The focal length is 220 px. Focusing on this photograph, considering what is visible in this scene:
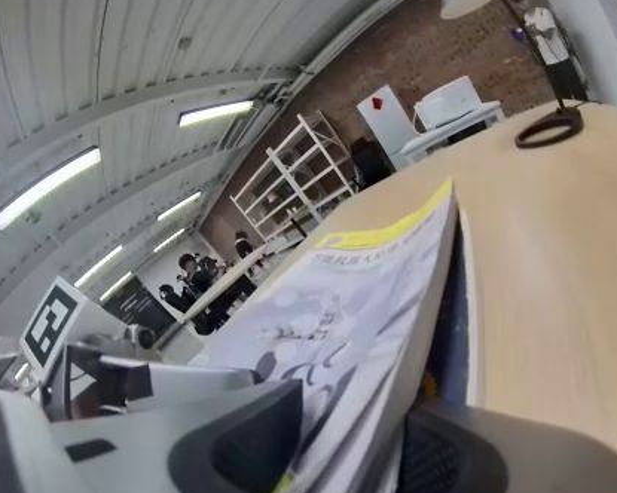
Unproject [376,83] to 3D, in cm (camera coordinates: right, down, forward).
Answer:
(95.8, -252.2, 298.6)

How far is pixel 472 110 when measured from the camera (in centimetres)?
125.5

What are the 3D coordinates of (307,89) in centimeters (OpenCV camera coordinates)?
(-9.2, -278.5, 364.5)

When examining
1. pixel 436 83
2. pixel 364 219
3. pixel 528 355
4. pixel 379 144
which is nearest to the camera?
pixel 528 355

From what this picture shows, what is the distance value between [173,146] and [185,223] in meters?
3.12

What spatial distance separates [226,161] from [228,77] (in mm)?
3173

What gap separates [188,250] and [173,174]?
290.5 centimetres

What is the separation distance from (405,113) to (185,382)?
330.0cm

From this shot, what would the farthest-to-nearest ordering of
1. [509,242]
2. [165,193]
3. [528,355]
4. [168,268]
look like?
[168,268], [165,193], [509,242], [528,355]

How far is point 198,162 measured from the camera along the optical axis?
4.18m

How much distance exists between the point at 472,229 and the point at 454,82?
1.70 metres

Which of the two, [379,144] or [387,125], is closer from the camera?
[387,125]

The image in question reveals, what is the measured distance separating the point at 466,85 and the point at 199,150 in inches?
172.91

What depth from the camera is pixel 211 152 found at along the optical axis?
432.3 centimetres

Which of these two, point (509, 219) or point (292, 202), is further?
point (292, 202)

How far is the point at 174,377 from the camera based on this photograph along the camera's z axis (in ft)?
0.37

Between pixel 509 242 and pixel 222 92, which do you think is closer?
pixel 509 242

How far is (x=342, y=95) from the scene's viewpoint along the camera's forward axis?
338.5 centimetres

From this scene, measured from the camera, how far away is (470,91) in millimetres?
1199

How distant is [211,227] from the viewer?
20.842 feet

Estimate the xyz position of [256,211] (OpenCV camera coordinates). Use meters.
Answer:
(-1.281, -0.865, 5.546)

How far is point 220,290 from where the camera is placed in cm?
155.4

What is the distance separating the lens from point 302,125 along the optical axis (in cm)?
341.9
